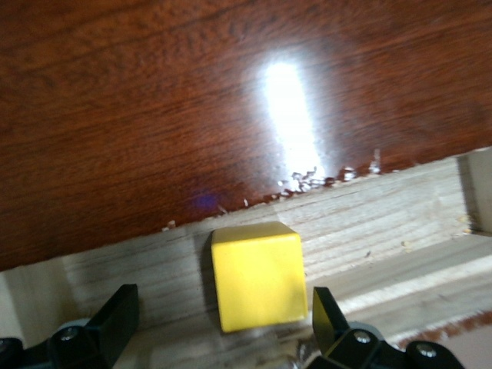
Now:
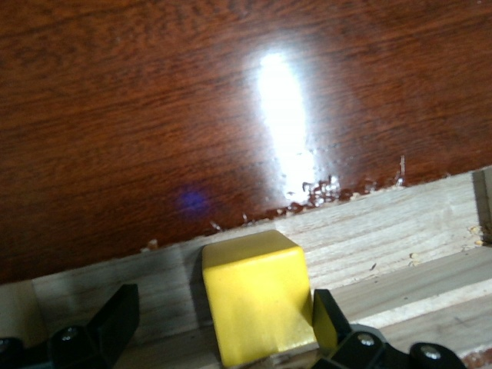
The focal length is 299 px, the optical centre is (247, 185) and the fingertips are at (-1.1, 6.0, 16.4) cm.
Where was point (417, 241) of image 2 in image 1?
[409, 229]
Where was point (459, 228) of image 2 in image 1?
[447, 218]
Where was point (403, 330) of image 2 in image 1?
[392, 306]
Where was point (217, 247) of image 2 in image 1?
[226, 231]
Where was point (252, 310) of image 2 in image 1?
[252, 284]
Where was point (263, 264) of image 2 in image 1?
[264, 248]
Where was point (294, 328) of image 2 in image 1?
[290, 304]
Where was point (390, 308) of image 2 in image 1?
[381, 288]
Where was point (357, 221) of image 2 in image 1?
[351, 212]
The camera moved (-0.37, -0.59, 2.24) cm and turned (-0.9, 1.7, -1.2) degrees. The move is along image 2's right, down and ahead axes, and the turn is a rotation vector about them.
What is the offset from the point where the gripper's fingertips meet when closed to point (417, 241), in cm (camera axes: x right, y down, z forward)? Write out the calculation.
In image 1: (409, 229)
Lens distortion: small
With the camera's turn undone = (409, 229) rotated by (0.9, -1.7, 1.2) degrees = (396, 227)
Shift in x = 396 − 417 = -21 px
Pixels from centre = 396 − 247 = 149 px
Depth = (focal length × move right − pixels from centre × move ahead) / shift = (299 × (-0.37) − 149 × 2.24) / (-21) = (-110.63 − 333.76) / (-21) = -444.39 / (-21) = 21.2 cm
Right of the camera = (x − centre x) × depth / focal length = (417 − 247) × 21.2 / 299 = 12.1 cm
Down from the camera = (y − centre y) × depth / focal length = (241 − 185) × 21.2 / 299 = 4.0 cm
From the fingertips = (right, down, depth) − fingertips = (12.1, 4.0, 21.2) − (-1.1, 6.0, 16.4) = (13.2, -2.0, 4.8) cm
Between the fingers? no
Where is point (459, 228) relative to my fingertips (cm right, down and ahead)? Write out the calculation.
In image 1: (447, 218)
Lens distortion: small
With the camera's turn undone = (447, 218) rotated by (0.9, -1.7, 1.2) degrees = (433, 217)
Shift in x = 433 − 459 = -26 px
Pixels from centre = 433 − 247 = 186 px
Depth = (focal length × move right − pixels from centre × move ahead) / shift = (299 × (-0.37) − 186 × 2.24) / (-26) = (-110.63 − 416.64) / (-26) = -527.27 / (-26) = 20.3 cm
Right of the camera ≈ 14.6 cm
Down from the camera ≈ 3.0 cm
From the fingertips = (right, down, depth) − fingertips = (14.6, 3.0, 20.3) − (-1.1, 6.0, 16.4) = (15.7, -3.0, 3.9) cm
Between the fingers? no
